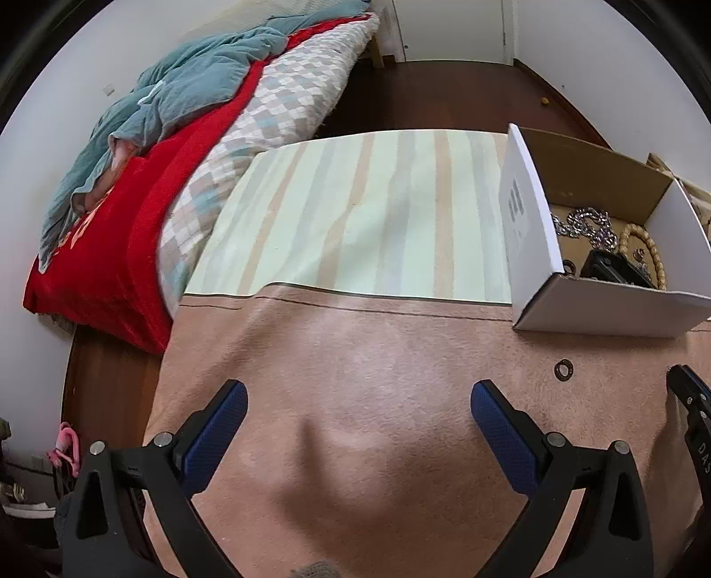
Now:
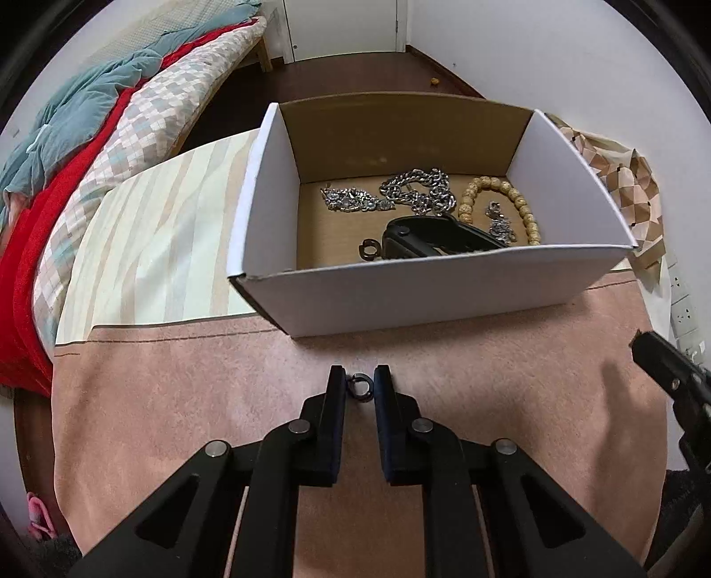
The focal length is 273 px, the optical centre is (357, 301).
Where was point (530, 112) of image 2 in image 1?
[670, 179]
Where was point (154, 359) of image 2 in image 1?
[360, 328]
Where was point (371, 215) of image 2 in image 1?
[563, 240]
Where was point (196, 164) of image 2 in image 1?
[381, 148]
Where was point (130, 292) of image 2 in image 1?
[330, 256]
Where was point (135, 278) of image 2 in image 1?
[341, 243]
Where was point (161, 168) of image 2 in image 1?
[337, 142]
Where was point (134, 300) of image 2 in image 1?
[337, 265]
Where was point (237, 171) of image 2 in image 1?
[438, 167]
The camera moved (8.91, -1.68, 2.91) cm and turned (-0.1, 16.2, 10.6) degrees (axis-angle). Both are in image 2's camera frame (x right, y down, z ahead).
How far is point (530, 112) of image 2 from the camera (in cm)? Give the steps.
Match in image 1: (670, 179)
Lens distortion: too large to triangulate
Depth by eye: about 12.7 cm
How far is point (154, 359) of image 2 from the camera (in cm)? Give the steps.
Match in image 1: (360, 328)
Lens distortion: too large to triangulate
Depth by eye: about 13.9 cm
